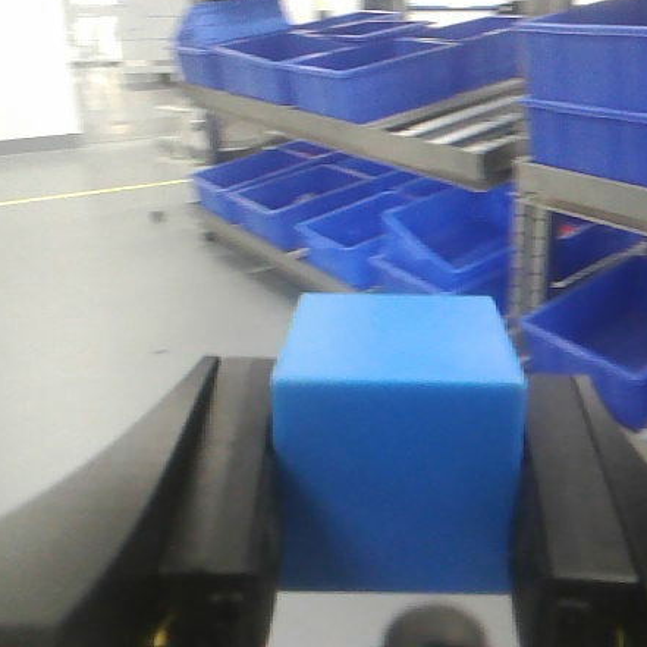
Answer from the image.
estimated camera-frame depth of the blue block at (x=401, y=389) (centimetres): 9
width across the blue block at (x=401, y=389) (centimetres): 3
